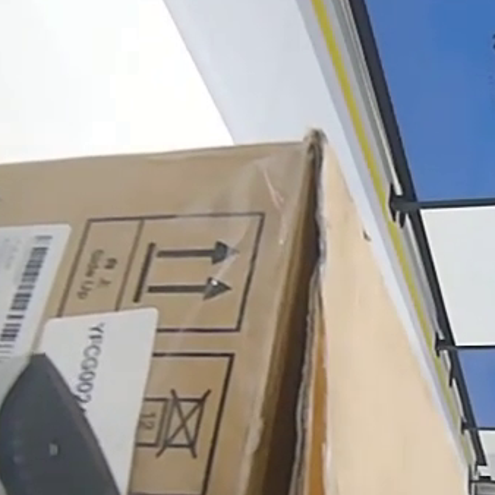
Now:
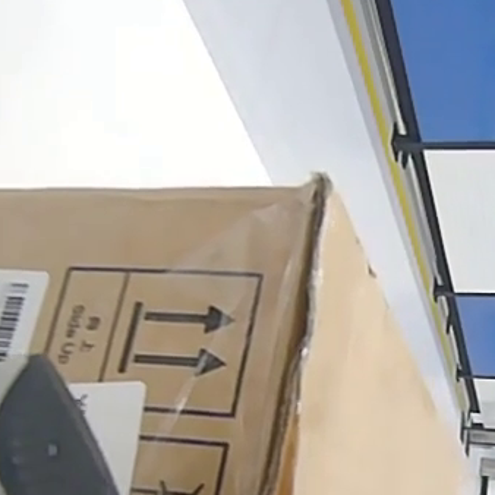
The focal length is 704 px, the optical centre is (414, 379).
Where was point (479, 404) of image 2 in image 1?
[485, 457]
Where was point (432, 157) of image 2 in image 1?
[429, 216]
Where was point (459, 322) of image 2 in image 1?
[461, 376]
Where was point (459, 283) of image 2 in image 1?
[460, 337]
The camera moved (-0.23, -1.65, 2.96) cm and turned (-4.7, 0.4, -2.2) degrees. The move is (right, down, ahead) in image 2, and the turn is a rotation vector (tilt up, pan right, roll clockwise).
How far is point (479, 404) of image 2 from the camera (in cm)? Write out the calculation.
Same point in image 1: (485, 457)
Lens distortion: small
Without the rotation = (485, 457) rotated by (4.7, -0.4, 2.2) degrees = (478, 401)
Shift in y = 401 − 404 = -3 px, too small to triangulate
Estimated depth ≈ 584.6 cm
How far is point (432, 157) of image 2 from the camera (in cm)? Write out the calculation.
Same point in image 1: (429, 216)
Lens distortion: small
Without the rotation = (429, 216) rotated by (4.7, -0.4, 2.2) degrees = (432, 155)
Shift in y = 155 − 157 = -2 px, too small to triangulate
Estimated depth ≈ 333.9 cm
